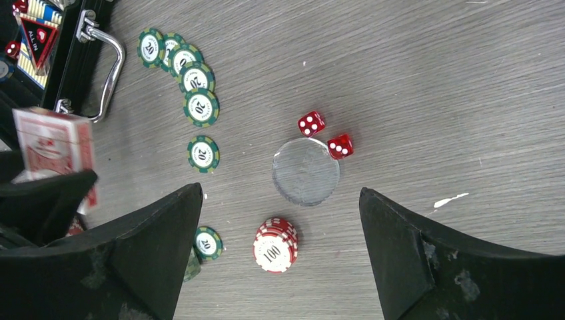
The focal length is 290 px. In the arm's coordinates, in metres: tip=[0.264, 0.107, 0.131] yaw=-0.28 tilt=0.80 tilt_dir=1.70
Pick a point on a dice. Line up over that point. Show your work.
Dice: at (310, 123)
Spot straight below the gripper: (330, 161)
Gap right in the image ≈ -0.015 m
Gap up in the image ≈ 0.033 m
Image right, in the arm's axes = (cos(yaw), sin(yaw)) = (cos(-0.28), sin(-0.28)) = (0.961, -0.276)
Image up, in the arm's axes = (-sin(yaw), cos(yaw)) = (0.276, 0.961)
Move = gap right · image right + gap up · image up = -0.015 · (0.961, -0.276) + 0.033 · (0.276, 0.961) = (-0.005, 0.036) m
New position = tip + move = (0.264, 0.107) + (-0.005, 0.036) = (0.259, 0.143) m
Distance to move = √((-0.005)² + 0.036²) = 0.036 m
Lined up before moving (within 0.02 m)? 0.036 ≥ 0.02, so no
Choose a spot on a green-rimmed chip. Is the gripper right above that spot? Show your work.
Green-rimmed chip: at (200, 108)
Spot straight below the gripper: (330, 161)
Gap right in the image ≈ -0.133 m
Gap up in the image ≈ 0.046 m
Image right, in the arm's axes = (cos(yaw), sin(yaw)) = (cos(-0.28), sin(-0.28)) = (0.961, -0.276)
Image up, in the arm's axes = (-sin(yaw), cos(yaw)) = (0.276, 0.961)
Move = gap right · image right + gap up · image up = -0.133 · (0.961, -0.276) + 0.046 · (0.276, 0.961) = (-0.115, 0.081) m
New position = tip + move = (0.264, 0.107) + (-0.115, 0.081) = (0.149, 0.188) m
Distance to move = √((-0.115)² + 0.081²) = 0.141 m
Lined up (within 0.02 m)? 0.141 ≥ 0.02, so no
